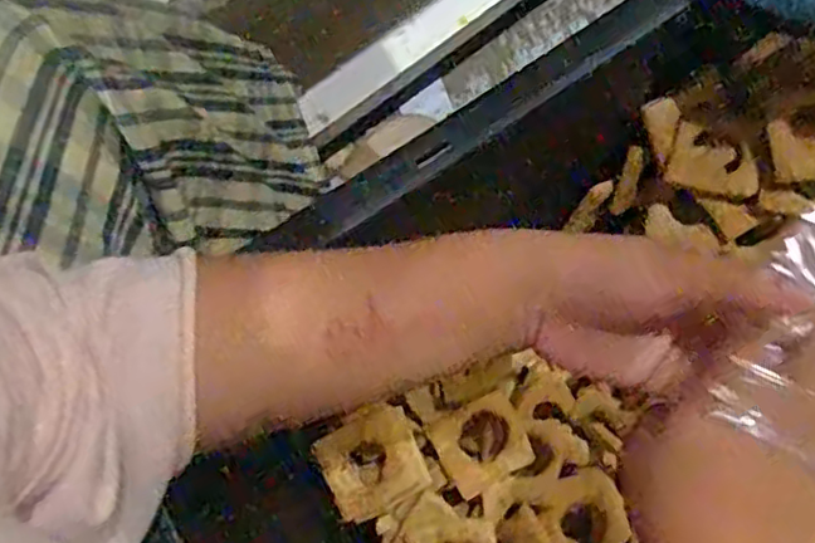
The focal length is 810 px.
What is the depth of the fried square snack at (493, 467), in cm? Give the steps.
Opposite edges: (440, 465), (520, 417)
True span ≈ 6.2 cm
Span in pixels = √((520 − 440)² + (465 − 417)²) = 93 px
Distance from the camera = focal length × true span / span in pixels = 810 × 6.2 / 93 = 54.0 cm
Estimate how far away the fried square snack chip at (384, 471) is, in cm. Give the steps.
Opposite edges: (325, 481), (416, 440)
True span ≈ 6.5 cm
Span in pixels = √((416 − 325)² + (481 − 440)²) = 100 px
Distance from the camera = focal length × true span / span in pixels = 810 × 6.5 / 100 = 52.6 cm
